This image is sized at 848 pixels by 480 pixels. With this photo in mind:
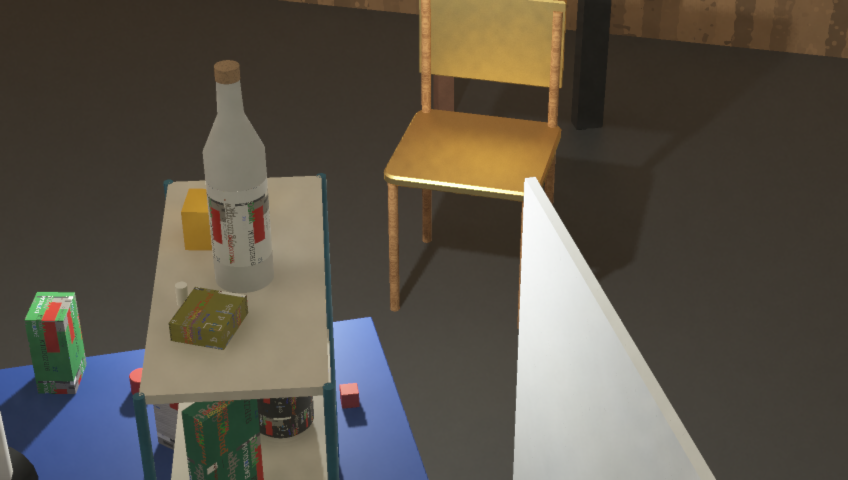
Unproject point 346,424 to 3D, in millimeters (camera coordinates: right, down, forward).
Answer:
(-133, 316, 2470)

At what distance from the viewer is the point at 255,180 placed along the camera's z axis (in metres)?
1.761

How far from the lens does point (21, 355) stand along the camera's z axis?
13.321 feet

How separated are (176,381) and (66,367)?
88.8cm

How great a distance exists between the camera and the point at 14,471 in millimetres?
2158

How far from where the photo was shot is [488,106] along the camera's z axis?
531.0 centimetres

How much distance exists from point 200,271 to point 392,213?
85.88 inches

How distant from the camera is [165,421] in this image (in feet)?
7.838

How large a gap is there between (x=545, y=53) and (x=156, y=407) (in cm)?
205.5

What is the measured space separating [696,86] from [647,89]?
189mm

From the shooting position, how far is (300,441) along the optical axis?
6.579ft

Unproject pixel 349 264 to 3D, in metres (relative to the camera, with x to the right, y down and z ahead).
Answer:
(-0.229, 0.075, 4.439)

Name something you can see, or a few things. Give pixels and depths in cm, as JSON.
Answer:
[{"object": "box", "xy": [55, 342], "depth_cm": 248.0}, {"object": "cap", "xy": [181, 292], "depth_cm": 180.0}]

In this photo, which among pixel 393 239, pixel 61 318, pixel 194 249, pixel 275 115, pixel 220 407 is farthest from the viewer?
pixel 275 115

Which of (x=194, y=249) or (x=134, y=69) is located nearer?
(x=194, y=249)

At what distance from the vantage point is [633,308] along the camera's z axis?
13.906 feet

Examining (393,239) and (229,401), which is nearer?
(229,401)

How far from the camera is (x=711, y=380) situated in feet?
12.971
